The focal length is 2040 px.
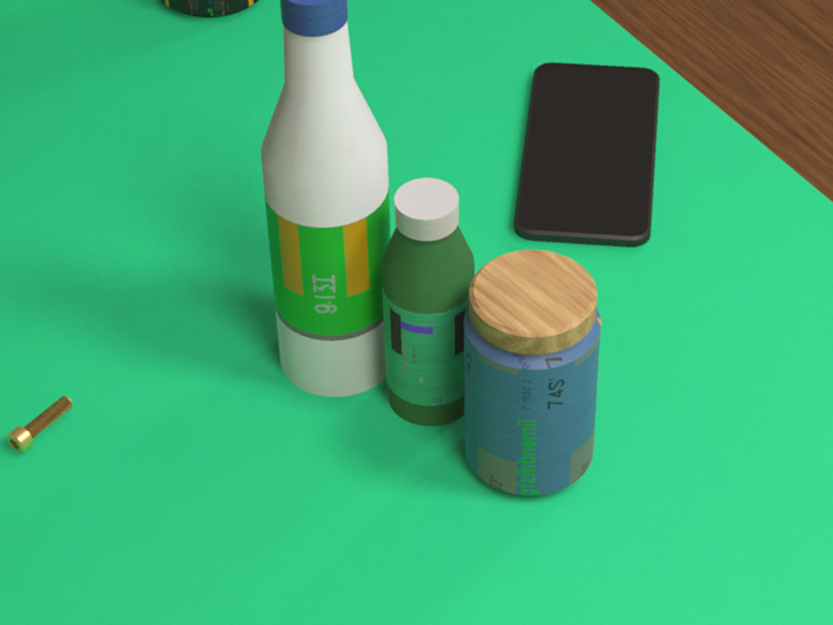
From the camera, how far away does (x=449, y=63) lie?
1.242 metres

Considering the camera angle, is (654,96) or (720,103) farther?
(720,103)

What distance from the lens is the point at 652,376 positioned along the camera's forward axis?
1.046 meters

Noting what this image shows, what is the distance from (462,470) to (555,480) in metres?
0.051

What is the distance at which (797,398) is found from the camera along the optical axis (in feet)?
3.388

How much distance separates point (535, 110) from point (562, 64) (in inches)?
1.88

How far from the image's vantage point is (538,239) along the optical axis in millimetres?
1120

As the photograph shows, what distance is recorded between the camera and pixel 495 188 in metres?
1.156

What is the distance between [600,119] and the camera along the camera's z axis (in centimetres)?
118.7

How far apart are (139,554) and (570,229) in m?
0.307

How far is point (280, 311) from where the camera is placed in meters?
1.019

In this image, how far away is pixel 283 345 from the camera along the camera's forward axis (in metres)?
1.037

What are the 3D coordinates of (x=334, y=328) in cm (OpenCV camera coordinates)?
(-4.1, 0.8, 100.7)

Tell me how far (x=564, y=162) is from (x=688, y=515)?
0.855 feet

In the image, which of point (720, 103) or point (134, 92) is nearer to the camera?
point (134, 92)

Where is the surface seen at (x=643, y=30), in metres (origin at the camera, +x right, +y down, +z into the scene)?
(0.262, -0.325, 2.355)

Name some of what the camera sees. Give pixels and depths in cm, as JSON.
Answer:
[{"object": "bottle", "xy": [325, 208], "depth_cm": 95.3}, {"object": "jar", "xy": [531, 371], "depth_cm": 92.3}]

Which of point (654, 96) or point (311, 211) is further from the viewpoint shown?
point (654, 96)
